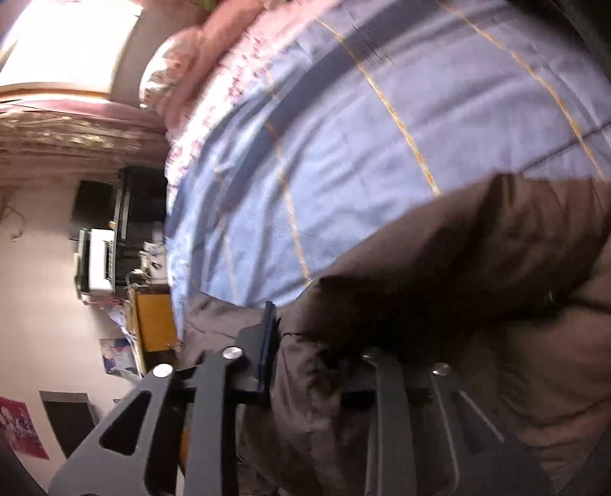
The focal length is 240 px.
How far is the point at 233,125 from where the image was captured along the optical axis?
411 millimetres

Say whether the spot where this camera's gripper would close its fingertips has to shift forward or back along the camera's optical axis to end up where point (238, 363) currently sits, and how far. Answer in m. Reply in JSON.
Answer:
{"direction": "back", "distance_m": 0.056}

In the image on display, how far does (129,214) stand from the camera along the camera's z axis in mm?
1289

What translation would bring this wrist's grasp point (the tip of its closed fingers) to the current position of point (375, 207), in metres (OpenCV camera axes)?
(0.067, -0.076, 0.084)

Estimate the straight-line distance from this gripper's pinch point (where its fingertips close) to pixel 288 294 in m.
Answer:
0.158

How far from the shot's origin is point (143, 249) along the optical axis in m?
1.312

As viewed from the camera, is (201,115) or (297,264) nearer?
(297,264)

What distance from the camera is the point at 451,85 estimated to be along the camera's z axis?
0.490 feet

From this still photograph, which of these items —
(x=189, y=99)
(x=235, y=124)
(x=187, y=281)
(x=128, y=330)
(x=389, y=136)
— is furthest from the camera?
(x=128, y=330)

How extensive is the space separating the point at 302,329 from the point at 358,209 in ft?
0.546

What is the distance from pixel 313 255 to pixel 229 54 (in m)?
0.741

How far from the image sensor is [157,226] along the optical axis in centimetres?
162.6

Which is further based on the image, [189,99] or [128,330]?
[128,330]

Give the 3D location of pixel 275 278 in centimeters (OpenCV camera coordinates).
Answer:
(-3.6, 3.8, 30.4)

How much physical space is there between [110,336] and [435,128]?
193.4cm

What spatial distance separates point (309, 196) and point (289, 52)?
0.296 meters

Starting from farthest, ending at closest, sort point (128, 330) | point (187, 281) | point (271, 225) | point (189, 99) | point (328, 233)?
point (128, 330) > point (189, 99) > point (187, 281) > point (271, 225) > point (328, 233)

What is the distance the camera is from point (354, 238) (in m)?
0.227

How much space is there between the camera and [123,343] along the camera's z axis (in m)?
1.188

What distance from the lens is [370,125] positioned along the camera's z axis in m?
0.216

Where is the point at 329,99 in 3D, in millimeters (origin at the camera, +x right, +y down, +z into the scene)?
(34, -191, 255)

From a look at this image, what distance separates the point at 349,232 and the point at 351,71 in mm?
209

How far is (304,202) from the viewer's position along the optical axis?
27.5 cm

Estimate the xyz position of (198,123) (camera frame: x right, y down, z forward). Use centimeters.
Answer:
(-32.4, -39.3, 60.3)

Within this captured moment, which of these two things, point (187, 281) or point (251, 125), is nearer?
point (251, 125)

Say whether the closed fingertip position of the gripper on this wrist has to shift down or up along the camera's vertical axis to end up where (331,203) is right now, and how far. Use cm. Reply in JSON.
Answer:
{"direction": "up", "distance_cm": 8.6}

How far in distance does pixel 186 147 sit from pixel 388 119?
2.248 feet
